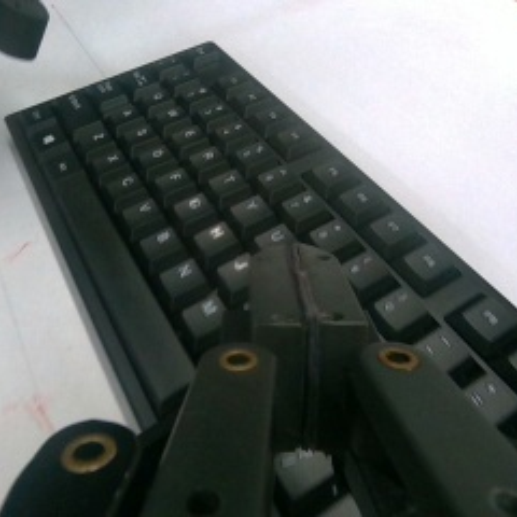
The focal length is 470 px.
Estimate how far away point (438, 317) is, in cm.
15.7
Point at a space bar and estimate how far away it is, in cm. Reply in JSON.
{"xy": [162, 367], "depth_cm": 15.1}
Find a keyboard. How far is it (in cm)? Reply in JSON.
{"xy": [186, 177], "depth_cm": 20.1}
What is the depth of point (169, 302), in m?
0.17
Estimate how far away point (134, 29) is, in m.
0.33
